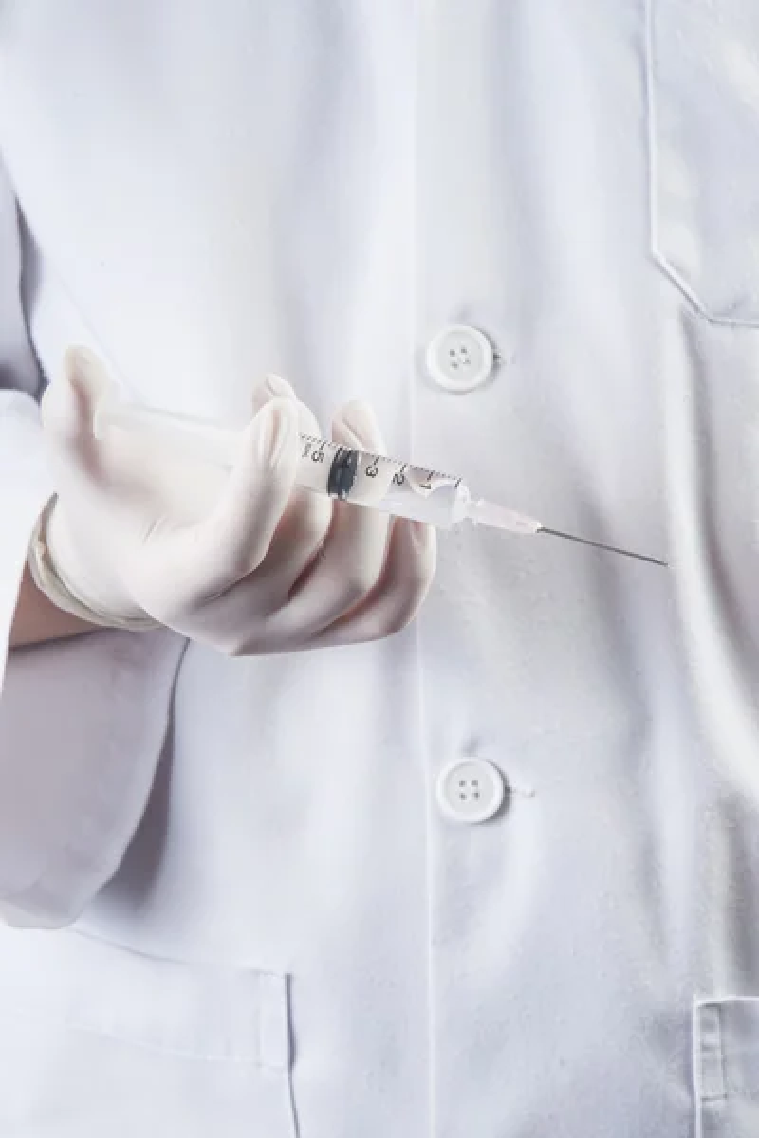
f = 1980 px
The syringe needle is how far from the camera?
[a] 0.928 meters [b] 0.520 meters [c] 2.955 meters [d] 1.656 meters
[b] 0.520 meters
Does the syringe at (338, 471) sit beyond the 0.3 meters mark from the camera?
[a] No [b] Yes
[b] Yes
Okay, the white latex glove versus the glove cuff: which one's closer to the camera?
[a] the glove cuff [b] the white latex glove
[b] the white latex glove
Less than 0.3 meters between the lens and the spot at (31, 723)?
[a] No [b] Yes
[a] No
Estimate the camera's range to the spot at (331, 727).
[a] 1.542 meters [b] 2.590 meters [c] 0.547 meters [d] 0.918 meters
[c] 0.547 meters
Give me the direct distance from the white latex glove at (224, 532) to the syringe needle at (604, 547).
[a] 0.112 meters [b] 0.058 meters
[a] 0.112 meters
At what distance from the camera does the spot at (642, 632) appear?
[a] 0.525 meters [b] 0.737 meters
[a] 0.525 meters
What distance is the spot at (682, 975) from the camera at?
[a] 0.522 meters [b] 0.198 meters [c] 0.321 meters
[a] 0.522 meters
